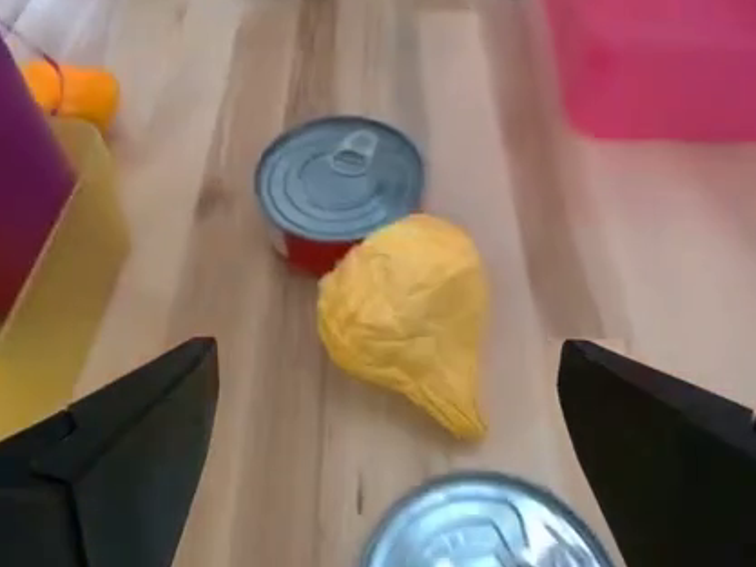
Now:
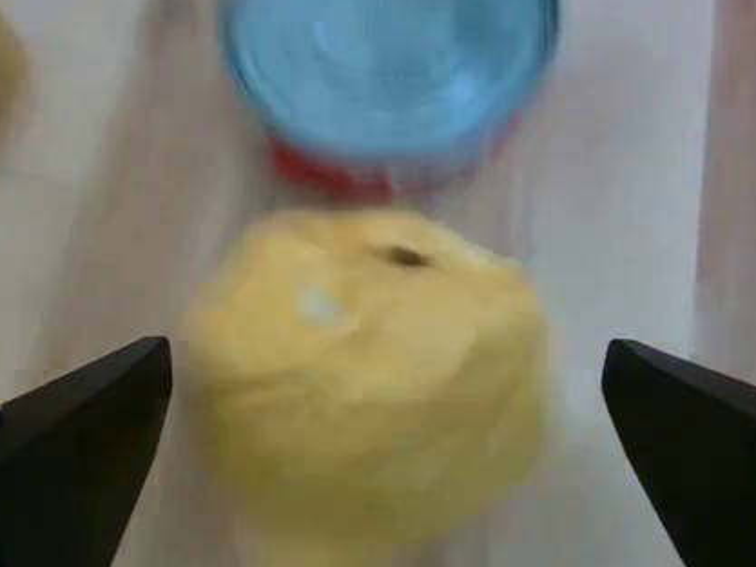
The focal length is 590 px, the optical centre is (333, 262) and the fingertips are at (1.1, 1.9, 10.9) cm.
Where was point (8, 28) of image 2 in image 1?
[124, 213]
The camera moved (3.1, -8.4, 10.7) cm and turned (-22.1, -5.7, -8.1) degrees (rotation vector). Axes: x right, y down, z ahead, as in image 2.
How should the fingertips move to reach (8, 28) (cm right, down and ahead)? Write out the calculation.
Same point in image 1: (124, 213)
Lens distortion: small
Without the rotation = (124, 213) rotated by (22.1, 5.7, 8.1) degrees = (194, -60)
Parallax in x = 194 − 8 = 186 px
Pixels from centre = 194 − 333 = -139 px
Depth = (focal length × move right − pixels from centre × move ahead) ÷ parallax = (590 × 3.1 − (-139) × 10.7) ÷ 186 = (1829 − (-1487.3)) ÷ 186 = 3316.3 ÷ 186 = 17.8 cm
Right of the camera ≈ -9.9 cm
Down from the camera ≈ -7.2 cm
From the fingertips = (right, down, depth) − fingertips = (-9.9, -7.2, 17.8) − (1.1, 1.9, 10.9) = (-11.0, -9.1, 6.9) cm
If I closed now, would that point be between the fingertips? no
